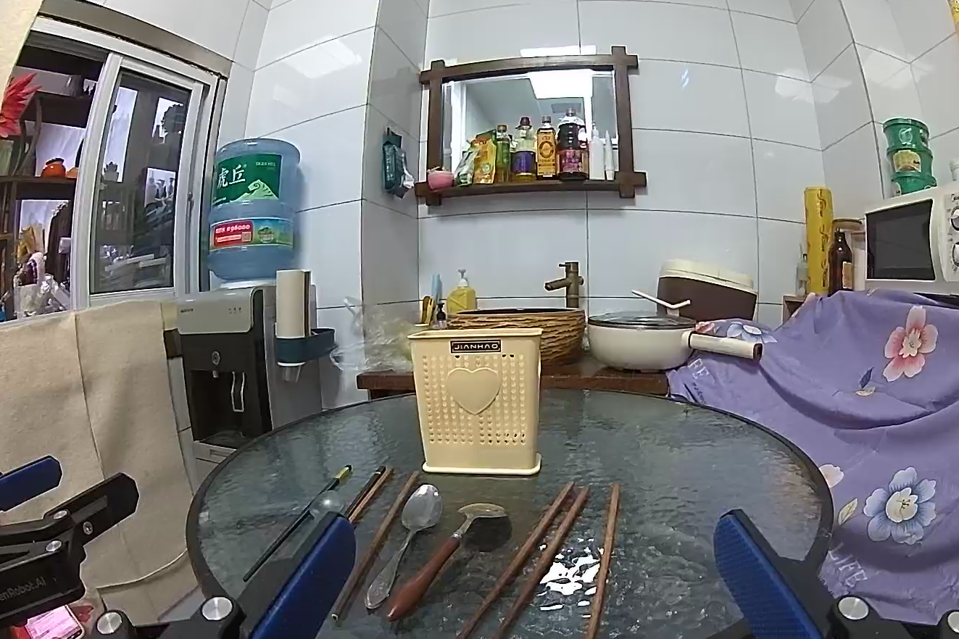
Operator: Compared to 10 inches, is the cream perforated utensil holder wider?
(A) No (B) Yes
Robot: (A) No
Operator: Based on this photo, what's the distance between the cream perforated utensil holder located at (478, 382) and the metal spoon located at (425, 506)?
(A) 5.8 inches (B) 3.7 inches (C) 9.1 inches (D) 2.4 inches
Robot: (A) 5.8 inches
